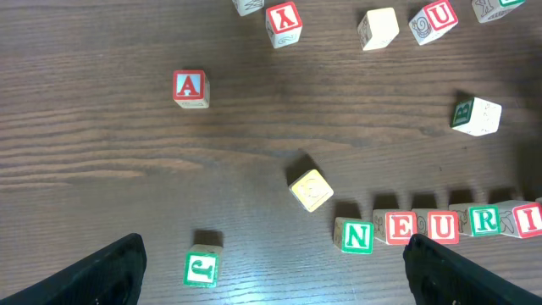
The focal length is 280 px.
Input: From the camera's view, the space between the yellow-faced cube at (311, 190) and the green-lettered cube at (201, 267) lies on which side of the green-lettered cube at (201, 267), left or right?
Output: right
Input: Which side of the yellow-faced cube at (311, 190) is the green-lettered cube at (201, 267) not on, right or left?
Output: right
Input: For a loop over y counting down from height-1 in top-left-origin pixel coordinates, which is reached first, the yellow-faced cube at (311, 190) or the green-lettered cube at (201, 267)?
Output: the green-lettered cube
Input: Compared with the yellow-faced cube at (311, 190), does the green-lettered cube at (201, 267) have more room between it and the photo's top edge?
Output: yes
